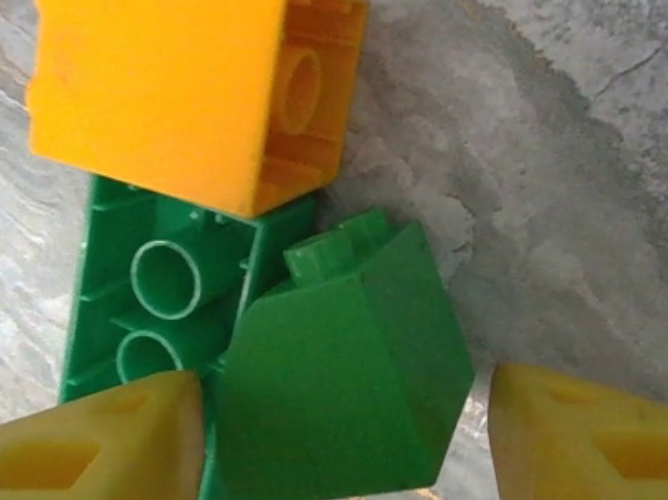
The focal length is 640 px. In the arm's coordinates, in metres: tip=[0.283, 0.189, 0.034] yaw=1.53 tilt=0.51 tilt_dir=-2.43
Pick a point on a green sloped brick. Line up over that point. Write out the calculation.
Green sloped brick: pixel (338, 377)
Where the gripper would land: (347, 398)
Offset right in the picture ≈ 0.004 m
Offset up in the picture ≈ 0.009 m
Picture right, in the arm's axes = (cos(yaw), sin(yaw)) = (cos(1.53), sin(1.53)) = (0.041, 0.999)
Picture up, in the arm's axes = (-sin(yaw), cos(yaw)) = (-0.999, 0.041)
Move = offset right * picture right + offset up * picture up = 0.004 * (0.041, 0.999) + 0.009 * (-0.999, 0.041) = (-0.009, 0.004) m
New position = tip + move = (0.283, 0.189) + (-0.009, 0.004) = (0.274, 0.193) m
Distance to move = sqrt((-0.009)^2 + 0.004^2) = 0.010 m
Lined up before the move (within 0.02 m)? 0.010 < 0.02, so yes
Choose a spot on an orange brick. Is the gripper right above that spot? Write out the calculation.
Orange brick: pixel (183, 76)
Where the gripper would land: (347, 398)
Offset right in the picture ≈ -0.017 m
Offset up in the picture ≈ 0.047 m
Picture right, in the arm's axes = (cos(yaw), sin(yaw)) = (cos(1.53), sin(1.53)) = (0.041, 0.999)
Picture up, in the arm's axes = (-sin(yaw), cos(yaw)) = (-0.999, 0.041)
Move = offset right * picture right + offset up * picture up = -0.017 * (0.041, 0.999) + 0.047 * (-0.999, 0.041) = (-0.048, -0.015) m
New position = tip + move = (0.283, 0.189) + (-0.048, -0.015) = (0.235, 0.174) m
Distance to move = sqrt((-0.048)^2 + (-0.015)^2) = 0.050 m
Lined up (within 0.02 m)? 0.050 >= 0.02, so no
